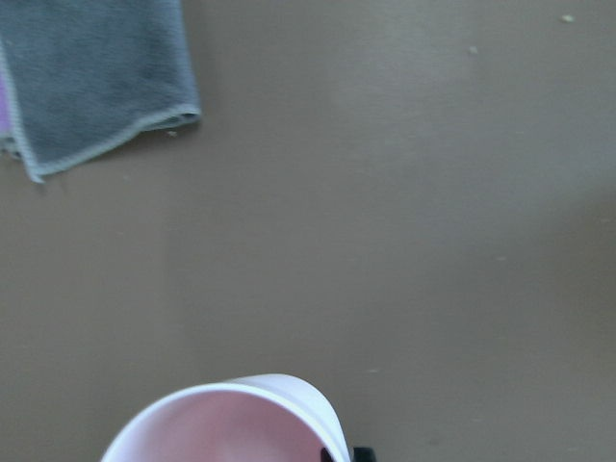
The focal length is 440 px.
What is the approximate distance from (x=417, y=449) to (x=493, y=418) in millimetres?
42

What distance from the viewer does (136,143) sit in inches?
10.34

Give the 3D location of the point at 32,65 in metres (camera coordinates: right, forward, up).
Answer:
(-0.164, 0.262, 0.097)

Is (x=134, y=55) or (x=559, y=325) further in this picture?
(x=134, y=55)

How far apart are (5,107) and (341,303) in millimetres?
227

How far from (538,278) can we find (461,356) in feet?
0.192

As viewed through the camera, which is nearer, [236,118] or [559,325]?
[559,325]

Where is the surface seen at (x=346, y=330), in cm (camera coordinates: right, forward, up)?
(2.0, 24.0, -5.4)

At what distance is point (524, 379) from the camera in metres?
0.230

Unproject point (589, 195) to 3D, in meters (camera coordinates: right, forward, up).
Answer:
(0.152, 0.241, 0.018)

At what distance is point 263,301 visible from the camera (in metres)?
0.245

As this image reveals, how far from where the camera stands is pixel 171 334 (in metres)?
0.246

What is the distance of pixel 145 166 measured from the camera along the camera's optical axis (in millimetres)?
260

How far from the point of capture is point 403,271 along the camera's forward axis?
0.794 feet

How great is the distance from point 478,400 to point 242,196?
167 millimetres

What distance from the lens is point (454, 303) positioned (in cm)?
23.8

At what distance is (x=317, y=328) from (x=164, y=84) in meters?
0.161

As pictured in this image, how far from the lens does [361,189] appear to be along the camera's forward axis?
0.250 meters

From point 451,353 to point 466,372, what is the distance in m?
0.012

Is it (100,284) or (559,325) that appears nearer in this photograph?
(559,325)

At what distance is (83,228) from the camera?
10.15 inches
